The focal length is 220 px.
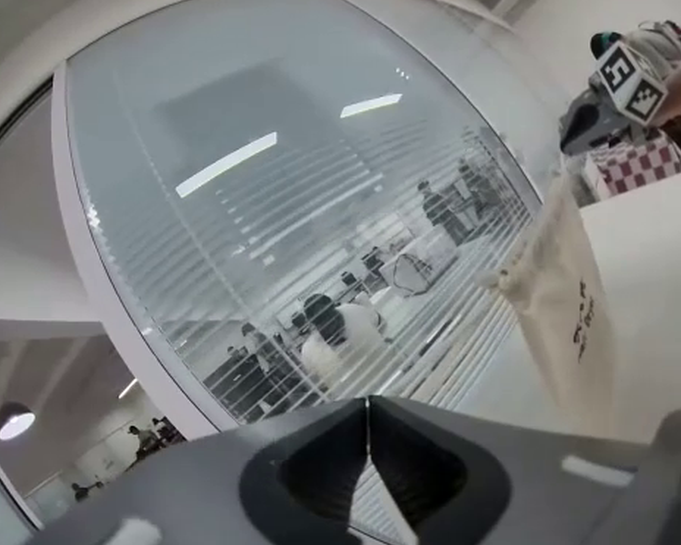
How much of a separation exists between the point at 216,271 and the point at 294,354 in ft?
0.630

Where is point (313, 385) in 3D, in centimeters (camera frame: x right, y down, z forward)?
(-4.8, 19.1, 34.6)

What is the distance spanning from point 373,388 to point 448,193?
488mm

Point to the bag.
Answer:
[561, 309]

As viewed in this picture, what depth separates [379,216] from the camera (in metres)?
0.450

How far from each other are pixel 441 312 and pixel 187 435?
51.4cm

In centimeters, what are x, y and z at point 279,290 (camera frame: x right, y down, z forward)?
(-10.4, 2.9, 37.3)

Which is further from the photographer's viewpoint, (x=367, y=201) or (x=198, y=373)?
(x=367, y=201)

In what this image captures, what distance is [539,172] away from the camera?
0.629 m

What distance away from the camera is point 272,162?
1.373ft

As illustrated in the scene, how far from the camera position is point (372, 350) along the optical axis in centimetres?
38.3

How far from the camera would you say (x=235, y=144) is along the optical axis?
0.407 meters

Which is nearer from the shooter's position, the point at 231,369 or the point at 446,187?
the point at 231,369

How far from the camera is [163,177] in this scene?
1.169 ft

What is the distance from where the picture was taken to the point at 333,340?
37.3 cm

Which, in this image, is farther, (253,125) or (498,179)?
(498,179)

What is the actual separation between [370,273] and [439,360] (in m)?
0.226

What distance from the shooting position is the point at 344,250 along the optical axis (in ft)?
1.367
